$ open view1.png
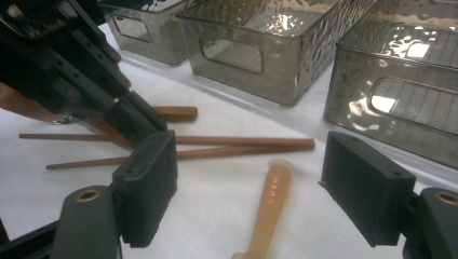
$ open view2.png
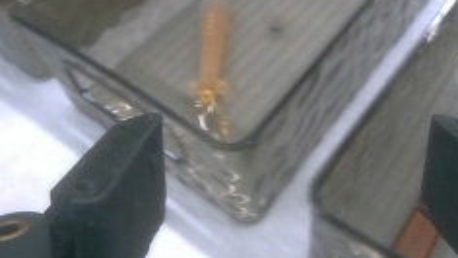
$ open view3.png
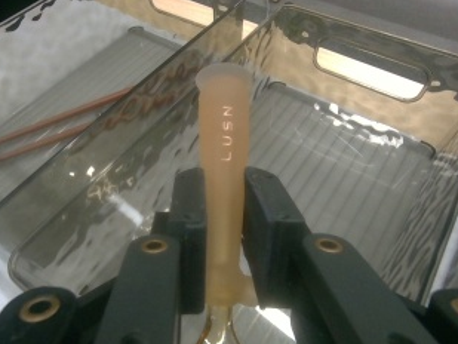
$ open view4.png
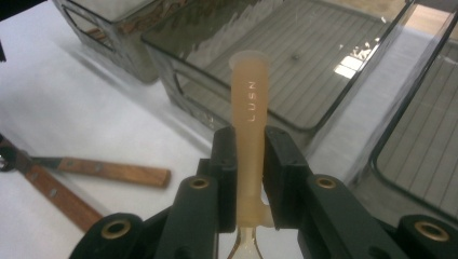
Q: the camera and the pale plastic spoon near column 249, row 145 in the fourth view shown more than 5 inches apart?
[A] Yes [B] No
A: B
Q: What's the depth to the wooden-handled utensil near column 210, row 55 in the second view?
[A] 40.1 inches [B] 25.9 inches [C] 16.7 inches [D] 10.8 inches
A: D
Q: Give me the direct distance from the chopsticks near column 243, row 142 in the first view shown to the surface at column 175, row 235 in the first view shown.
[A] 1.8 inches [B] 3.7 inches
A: B
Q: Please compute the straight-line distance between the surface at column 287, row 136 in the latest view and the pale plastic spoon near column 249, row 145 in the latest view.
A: 0.6 inches.
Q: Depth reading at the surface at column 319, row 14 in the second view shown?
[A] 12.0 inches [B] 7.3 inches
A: A
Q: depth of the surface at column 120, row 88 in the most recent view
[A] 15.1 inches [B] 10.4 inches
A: B
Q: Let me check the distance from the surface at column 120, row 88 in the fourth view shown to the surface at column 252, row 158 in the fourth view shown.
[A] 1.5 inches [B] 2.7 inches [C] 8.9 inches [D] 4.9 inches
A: C
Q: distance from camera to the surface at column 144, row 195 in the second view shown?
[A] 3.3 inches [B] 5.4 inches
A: A
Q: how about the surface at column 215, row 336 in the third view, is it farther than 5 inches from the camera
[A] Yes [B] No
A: B
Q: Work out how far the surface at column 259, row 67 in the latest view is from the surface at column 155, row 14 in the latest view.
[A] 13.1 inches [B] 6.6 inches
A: B
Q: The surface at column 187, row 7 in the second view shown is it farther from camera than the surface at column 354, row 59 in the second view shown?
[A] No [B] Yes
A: B
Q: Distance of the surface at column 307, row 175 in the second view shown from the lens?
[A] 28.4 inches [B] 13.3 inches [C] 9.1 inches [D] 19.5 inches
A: C
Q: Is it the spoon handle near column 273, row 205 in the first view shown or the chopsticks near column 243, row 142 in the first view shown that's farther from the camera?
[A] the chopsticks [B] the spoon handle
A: A
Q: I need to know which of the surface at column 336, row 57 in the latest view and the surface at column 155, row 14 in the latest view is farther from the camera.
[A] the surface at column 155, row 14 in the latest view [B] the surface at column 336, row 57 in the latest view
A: B
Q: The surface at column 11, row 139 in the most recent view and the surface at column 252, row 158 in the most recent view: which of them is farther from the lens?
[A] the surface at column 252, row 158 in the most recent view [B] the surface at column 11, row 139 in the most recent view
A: B
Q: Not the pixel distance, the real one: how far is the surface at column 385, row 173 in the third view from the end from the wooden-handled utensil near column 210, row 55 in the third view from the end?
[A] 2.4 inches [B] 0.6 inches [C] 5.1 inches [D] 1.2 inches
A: C
